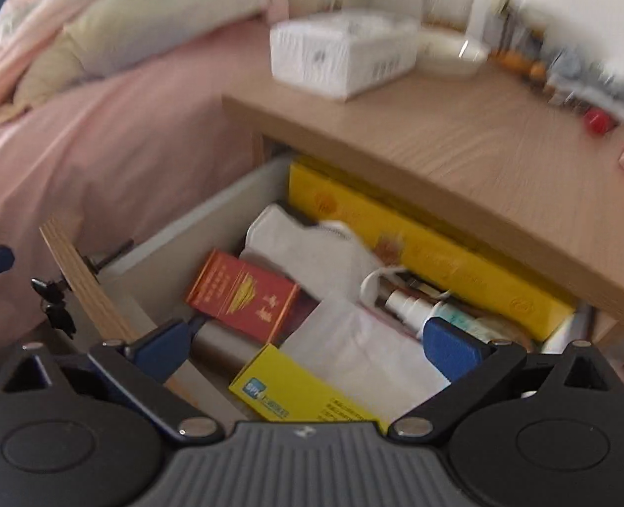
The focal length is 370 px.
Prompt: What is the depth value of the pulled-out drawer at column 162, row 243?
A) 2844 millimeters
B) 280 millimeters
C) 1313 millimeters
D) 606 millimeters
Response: B)

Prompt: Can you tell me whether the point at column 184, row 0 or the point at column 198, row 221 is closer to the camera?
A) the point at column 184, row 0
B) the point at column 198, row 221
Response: B)

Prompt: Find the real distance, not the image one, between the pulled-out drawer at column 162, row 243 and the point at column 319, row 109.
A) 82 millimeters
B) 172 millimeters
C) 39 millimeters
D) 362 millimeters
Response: B)

